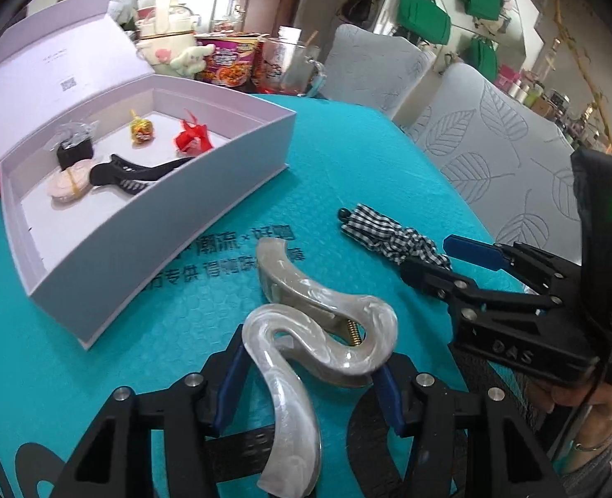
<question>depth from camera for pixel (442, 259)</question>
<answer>The camera sees pixel (442, 259) at a depth of 16.7 centimetres.</answer>
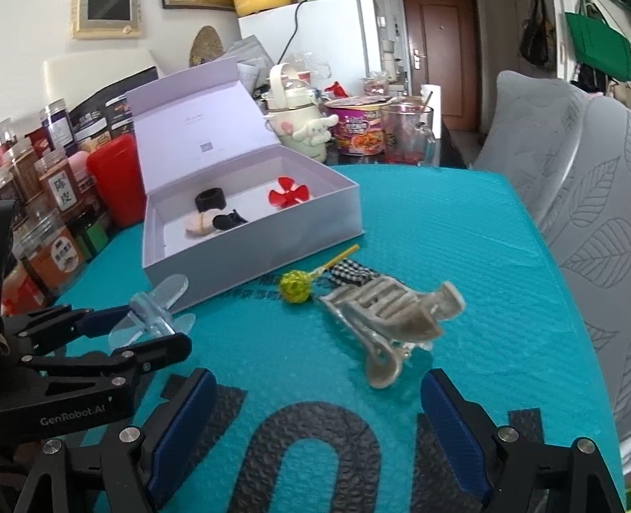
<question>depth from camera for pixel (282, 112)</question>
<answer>The camera sees pixel (282, 112) at a depth of 45.3 centimetres.</answer>
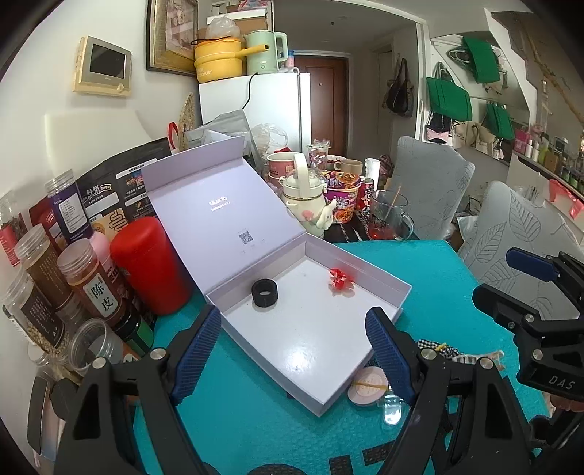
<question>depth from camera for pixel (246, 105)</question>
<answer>The camera sees pixel (246, 105) at a depth of 83.2 centimetres.</answer>
